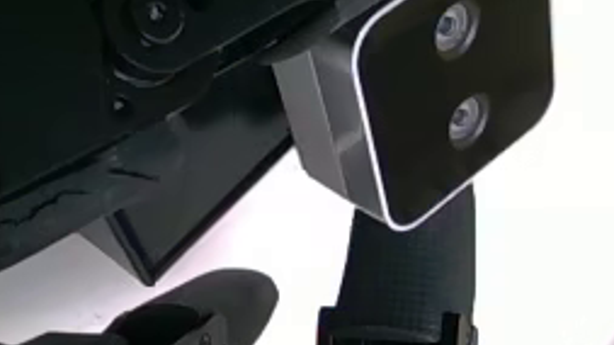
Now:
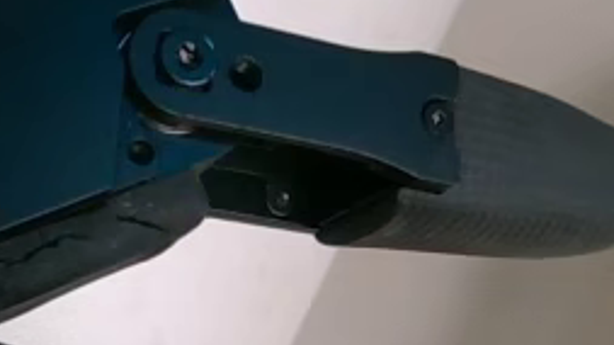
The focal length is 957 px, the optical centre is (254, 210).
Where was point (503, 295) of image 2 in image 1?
out of view
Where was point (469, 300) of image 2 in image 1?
out of view
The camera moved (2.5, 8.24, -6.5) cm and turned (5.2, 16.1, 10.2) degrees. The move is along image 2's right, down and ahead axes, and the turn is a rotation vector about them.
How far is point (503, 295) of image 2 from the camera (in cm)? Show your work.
Same point in image 1: out of view, so can't triangulate
Estimated depth ≈ 123.9 cm
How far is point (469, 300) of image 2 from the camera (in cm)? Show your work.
Same point in image 1: out of view, so can't triangulate
Estimated depth ≈ 124.4 cm
